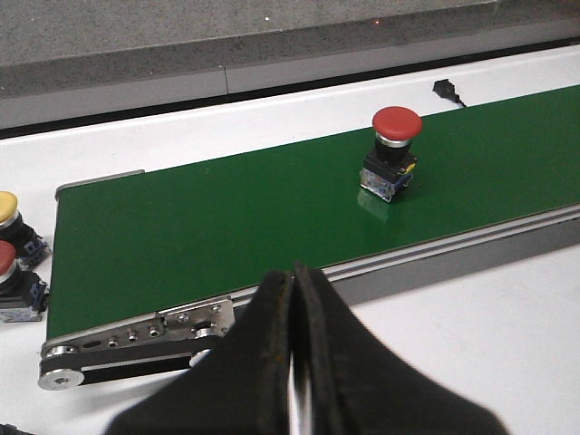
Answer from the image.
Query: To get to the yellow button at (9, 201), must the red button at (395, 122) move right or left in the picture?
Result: left
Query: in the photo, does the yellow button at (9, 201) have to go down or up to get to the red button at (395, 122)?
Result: up
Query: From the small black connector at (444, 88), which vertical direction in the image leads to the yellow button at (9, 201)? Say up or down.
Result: down
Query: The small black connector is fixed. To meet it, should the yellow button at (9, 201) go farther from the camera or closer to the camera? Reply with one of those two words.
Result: farther
